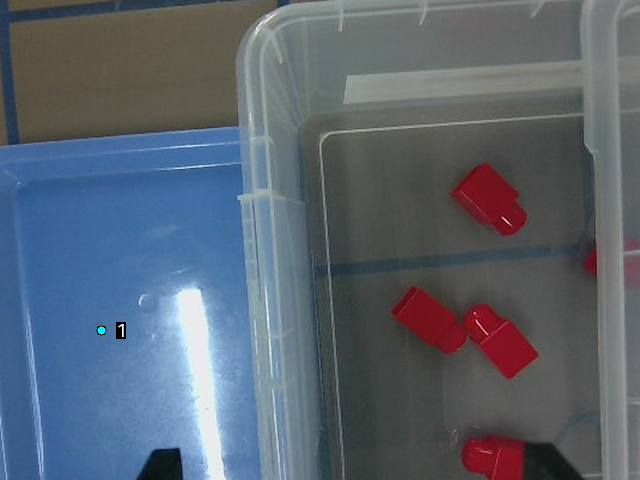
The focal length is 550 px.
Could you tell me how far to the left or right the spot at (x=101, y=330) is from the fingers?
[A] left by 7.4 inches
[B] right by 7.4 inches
[A] left by 7.4 inches
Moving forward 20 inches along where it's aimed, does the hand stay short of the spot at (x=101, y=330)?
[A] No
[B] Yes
[A] No
